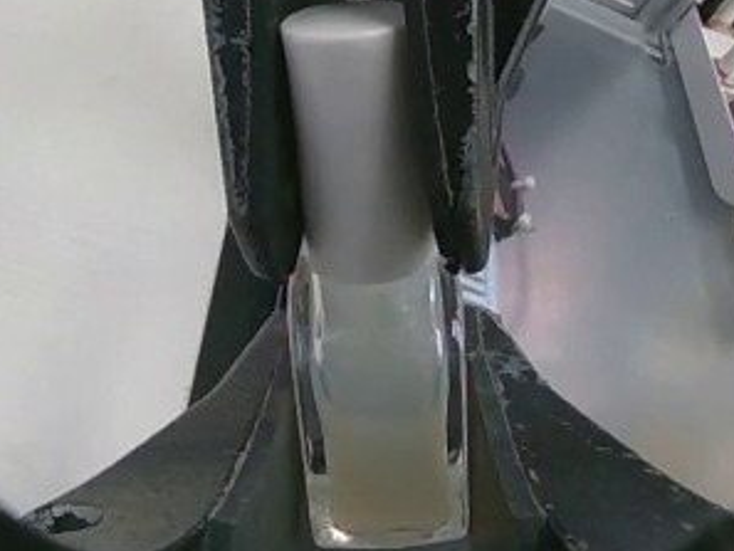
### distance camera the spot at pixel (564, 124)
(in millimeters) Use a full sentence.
Seen from the camera, the spot at pixel (564, 124) lies at a depth of 721 mm.

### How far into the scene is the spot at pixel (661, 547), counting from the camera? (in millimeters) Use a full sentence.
In camera coordinates, the spot at pixel (661, 547) has a depth of 68 mm.

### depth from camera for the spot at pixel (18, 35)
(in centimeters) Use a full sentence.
Along the camera's viewing axis, the spot at pixel (18, 35) is 54.0 cm out.

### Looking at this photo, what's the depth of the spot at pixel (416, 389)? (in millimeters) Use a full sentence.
The range from the camera to the spot at pixel (416, 389) is 121 mm.

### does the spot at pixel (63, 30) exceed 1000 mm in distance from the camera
no

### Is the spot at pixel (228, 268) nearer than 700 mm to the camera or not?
yes

